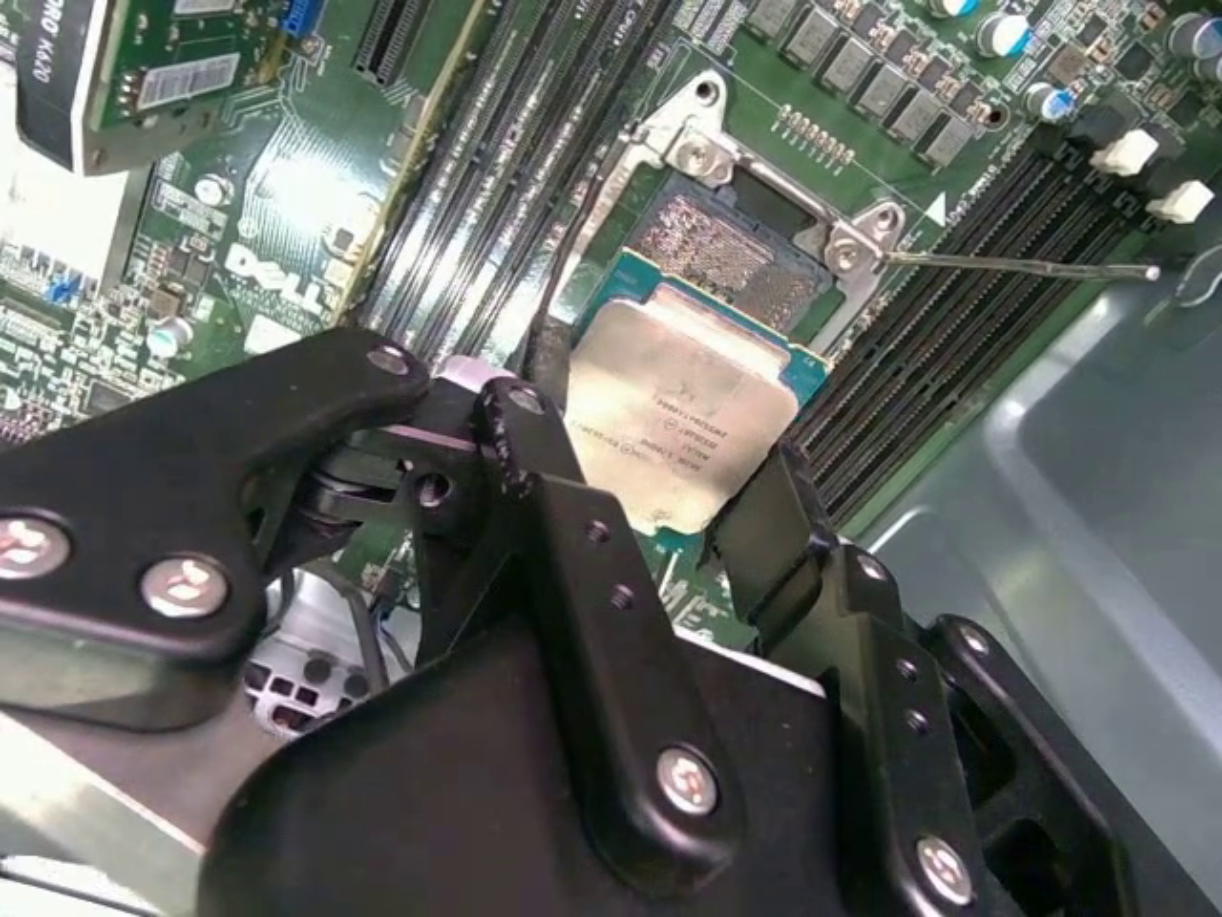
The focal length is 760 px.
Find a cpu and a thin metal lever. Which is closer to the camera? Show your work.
Cpu: at (688, 409), depth ≈ 14.0 cm
Thin metal lever: at (1012, 268), depth ≈ 19.6 cm
Comparison: 14.0 < 19.6
Closer: cpu
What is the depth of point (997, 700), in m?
0.102
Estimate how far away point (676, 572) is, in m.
0.257
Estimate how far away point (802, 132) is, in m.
0.182
